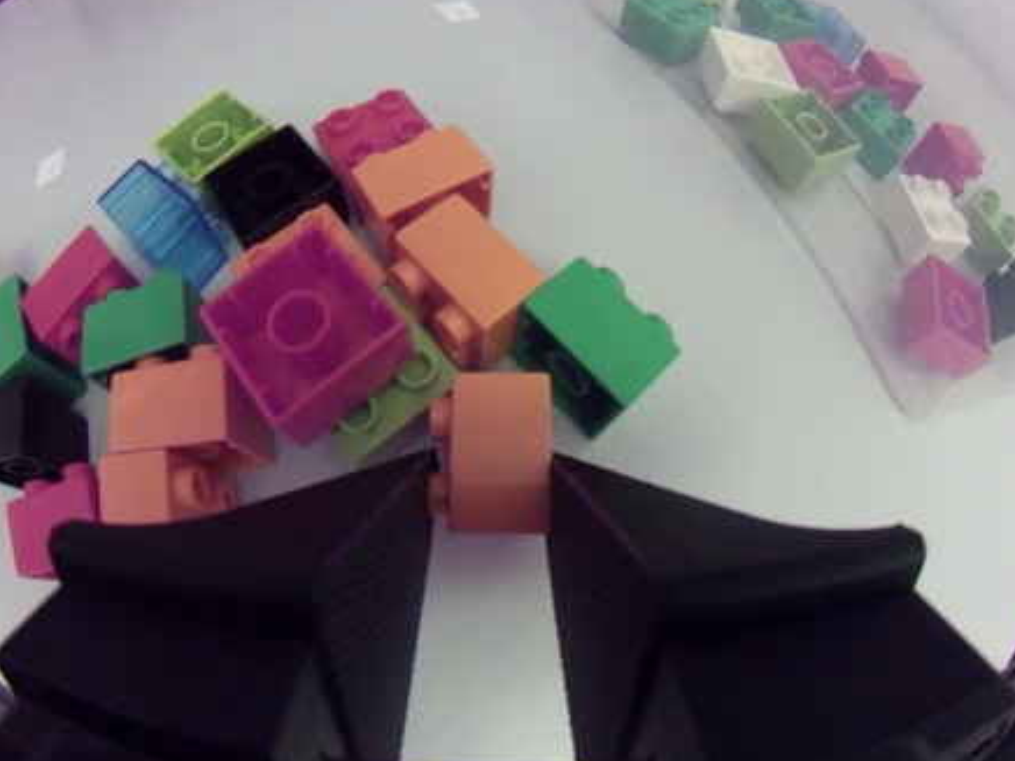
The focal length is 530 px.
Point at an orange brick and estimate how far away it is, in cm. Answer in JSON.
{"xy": [497, 436], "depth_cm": 10.0}
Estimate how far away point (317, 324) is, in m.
0.105
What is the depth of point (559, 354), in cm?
12.1
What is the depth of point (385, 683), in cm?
6.0
